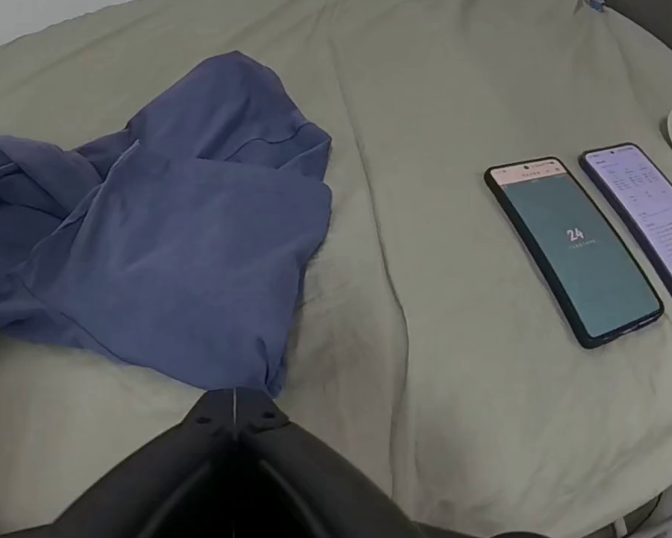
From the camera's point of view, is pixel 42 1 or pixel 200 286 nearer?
pixel 200 286

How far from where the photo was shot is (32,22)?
84.9 cm

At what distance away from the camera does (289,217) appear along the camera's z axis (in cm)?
29.6

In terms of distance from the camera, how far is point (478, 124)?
37.8 cm

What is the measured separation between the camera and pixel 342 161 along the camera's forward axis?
34.8 cm

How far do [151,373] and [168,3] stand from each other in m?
0.827

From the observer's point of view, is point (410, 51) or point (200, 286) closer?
point (200, 286)

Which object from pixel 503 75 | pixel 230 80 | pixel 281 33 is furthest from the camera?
pixel 281 33

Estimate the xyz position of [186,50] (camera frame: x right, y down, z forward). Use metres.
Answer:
(-0.200, -0.308, 0.514)

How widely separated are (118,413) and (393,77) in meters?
0.409

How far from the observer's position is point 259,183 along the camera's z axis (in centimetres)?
31.3

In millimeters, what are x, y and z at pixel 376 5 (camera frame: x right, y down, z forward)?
(82, -399, 574)

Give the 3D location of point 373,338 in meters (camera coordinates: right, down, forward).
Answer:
(0.023, 0.041, 0.251)

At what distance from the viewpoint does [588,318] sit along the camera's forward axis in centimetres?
24.7

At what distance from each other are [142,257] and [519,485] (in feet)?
0.885

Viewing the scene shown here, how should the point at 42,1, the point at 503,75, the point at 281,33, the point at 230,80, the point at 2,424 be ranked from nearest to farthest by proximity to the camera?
the point at 2,424 < the point at 230,80 < the point at 503,75 < the point at 281,33 < the point at 42,1

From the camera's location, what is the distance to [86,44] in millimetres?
597

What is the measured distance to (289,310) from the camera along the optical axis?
0.249 meters

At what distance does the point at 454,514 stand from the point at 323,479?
0.155 meters

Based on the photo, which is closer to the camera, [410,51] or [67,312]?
[67,312]

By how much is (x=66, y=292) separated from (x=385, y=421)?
22.4 centimetres

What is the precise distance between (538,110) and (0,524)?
0.545 m

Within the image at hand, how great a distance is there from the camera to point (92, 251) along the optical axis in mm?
270
